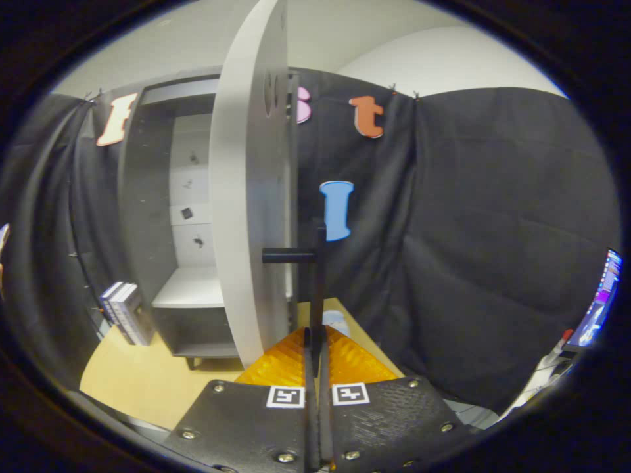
Checking the point at (488,283) against the point at (431,244), the one with less depth is the point at (488,283).
The depth of the point at (467,322) is 0.72 meters.
The image puts the point at (386,341) at a depth of 1.27 meters.
The z-distance from the camera to the point at (388,163) is 0.95 meters.
The scene depth at the point at (458,368) is 0.70 meters.
Relative to the camera, the point at (468,190) sits at a depth of 0.71 meters.
